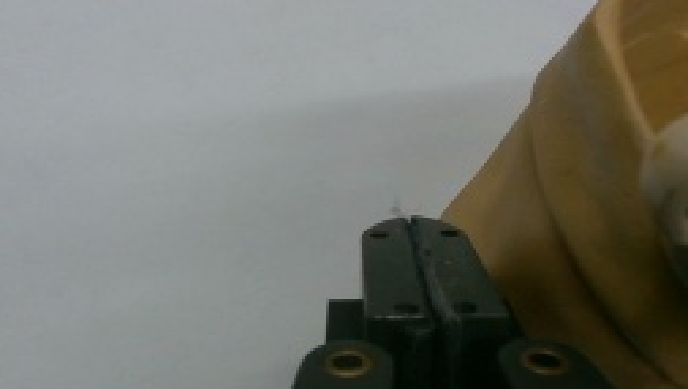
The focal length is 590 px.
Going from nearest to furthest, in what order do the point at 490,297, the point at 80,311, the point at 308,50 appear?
the point at 490,297
the point at 80,311
the point at 308,50

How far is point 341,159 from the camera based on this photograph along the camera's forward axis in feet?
0.523

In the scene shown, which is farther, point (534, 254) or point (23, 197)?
point (23, 197)

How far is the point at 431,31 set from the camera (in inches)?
7.60

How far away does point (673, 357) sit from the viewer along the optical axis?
7.0 cm

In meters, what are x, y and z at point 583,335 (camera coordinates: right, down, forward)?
(0.032, 0.019, 0.078)

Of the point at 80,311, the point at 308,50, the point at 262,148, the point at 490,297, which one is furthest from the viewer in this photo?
the point at 308,50

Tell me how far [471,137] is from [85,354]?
0.112 meters

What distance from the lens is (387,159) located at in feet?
0.527

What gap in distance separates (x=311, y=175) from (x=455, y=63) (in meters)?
0.063

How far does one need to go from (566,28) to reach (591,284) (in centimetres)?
15.0

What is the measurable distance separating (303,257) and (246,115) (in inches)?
1.88

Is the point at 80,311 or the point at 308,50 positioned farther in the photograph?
the point at 308,50

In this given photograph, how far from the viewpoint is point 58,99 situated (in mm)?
164

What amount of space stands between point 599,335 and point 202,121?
120 millimetres

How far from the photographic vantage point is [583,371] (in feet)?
0.202

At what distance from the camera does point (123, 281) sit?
5.27 inches

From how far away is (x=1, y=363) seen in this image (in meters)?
0.121

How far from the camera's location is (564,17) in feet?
0.667

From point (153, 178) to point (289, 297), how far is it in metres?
0.048

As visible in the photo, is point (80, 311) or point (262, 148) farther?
point (262, 148)

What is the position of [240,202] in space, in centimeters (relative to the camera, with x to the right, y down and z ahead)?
(-2.6, 0.2, 14.9)

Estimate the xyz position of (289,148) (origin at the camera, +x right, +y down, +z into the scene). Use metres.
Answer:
(-0.014, -0.012, 0.160)
